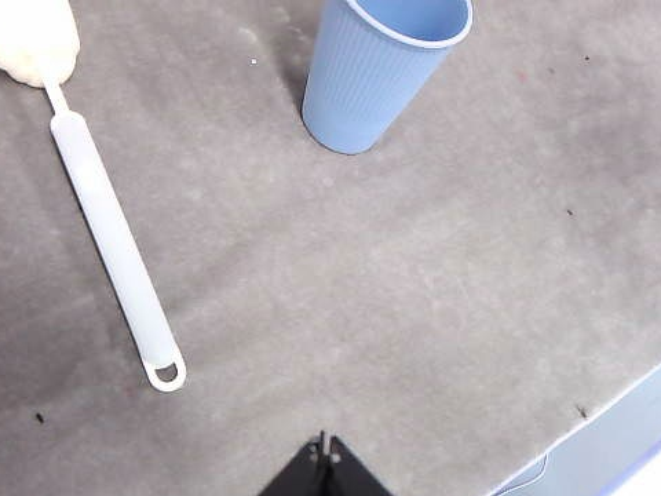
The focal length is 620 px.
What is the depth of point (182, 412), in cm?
32.3
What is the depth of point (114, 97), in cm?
39.0
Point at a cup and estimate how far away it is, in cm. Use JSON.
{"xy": [379, 48], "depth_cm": 33.7}
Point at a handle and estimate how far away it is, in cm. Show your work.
Location: (135, 290)
Opposite edges: (62, 111), (174, 390)
Size in the image = √((174 − 62)² + (390 − 111)²) = 301 px
Physical size ≈ 16.7 cm
Distance = focal length × physical size / size in the image = 620 × 16.7 / 301 = 34.4 cm
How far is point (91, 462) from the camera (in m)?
0.299
